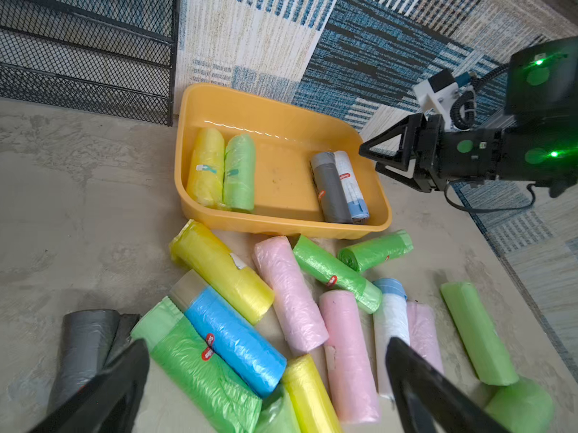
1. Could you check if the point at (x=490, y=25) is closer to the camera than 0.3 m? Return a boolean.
false
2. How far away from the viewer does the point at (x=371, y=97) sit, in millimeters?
Roughly 530 mm from the viewpoint.
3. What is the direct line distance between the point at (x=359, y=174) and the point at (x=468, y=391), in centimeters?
About 36.5 cm, straight-line.
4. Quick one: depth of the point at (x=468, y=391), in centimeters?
Around 40.3 cm.
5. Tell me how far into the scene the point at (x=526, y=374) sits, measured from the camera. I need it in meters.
Maybe 0.475 m.
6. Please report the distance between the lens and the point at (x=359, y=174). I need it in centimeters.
I'd estimate 48.4 cm.
